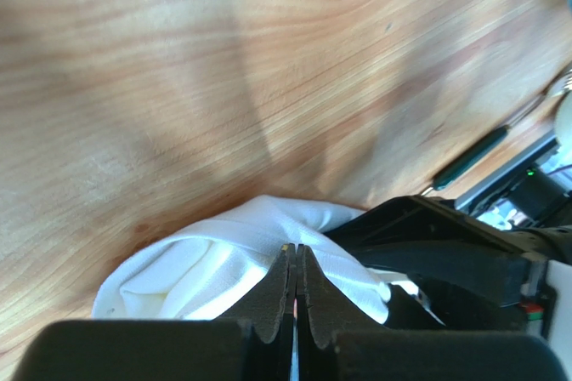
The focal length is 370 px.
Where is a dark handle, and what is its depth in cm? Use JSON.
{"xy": [467, 159], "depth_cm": 32.1}
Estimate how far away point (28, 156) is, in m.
0.095
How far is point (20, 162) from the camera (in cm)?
9.5
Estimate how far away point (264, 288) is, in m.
0.097
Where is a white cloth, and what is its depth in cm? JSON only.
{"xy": [184, 280], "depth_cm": 15.2}
